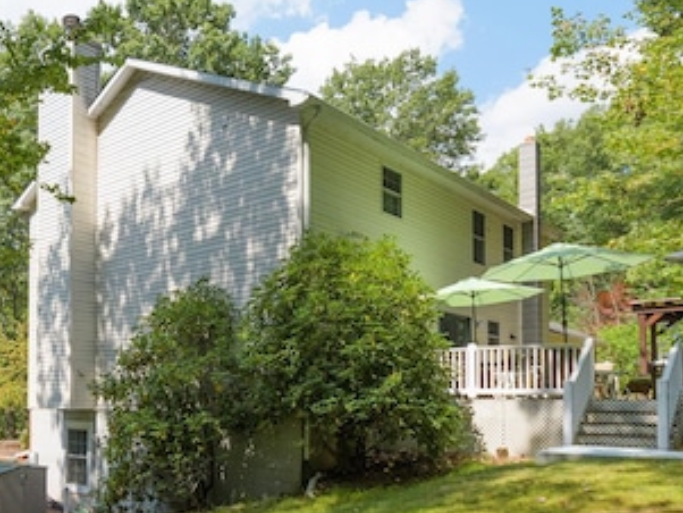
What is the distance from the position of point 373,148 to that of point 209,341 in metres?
4.51

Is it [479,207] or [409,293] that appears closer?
[409,293]

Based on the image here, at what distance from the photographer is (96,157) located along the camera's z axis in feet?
48.0

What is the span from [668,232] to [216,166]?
29.4 ft

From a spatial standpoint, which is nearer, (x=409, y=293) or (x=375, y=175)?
(x=409, y=293)

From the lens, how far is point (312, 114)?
472 inches

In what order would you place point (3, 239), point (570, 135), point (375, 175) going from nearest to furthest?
point (375, 175), point (3, 239), point (570, 135)

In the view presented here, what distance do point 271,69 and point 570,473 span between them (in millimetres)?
24873

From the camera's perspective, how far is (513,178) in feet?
124

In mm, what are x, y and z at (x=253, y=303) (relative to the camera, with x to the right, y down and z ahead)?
(-1384, 706, 11791)

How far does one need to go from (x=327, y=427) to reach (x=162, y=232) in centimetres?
489

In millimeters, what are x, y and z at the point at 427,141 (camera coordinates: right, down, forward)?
(3815, -5316, 36288)

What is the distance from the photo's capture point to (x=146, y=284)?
13.8 meters

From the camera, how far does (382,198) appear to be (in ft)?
46.8

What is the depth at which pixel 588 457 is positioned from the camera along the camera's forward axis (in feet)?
34.1

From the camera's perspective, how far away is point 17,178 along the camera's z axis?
25.1ft

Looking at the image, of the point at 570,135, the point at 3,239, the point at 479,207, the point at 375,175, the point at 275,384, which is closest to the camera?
the point at 275,384

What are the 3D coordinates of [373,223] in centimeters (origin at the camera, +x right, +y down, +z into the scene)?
(51, -60, 1387)

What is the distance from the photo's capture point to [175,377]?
36.8ft

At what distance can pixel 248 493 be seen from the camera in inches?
476

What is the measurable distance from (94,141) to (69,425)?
18.1ft

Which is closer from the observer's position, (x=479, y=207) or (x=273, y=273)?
(x=273, y=273)

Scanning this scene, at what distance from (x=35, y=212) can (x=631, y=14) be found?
1418 cm
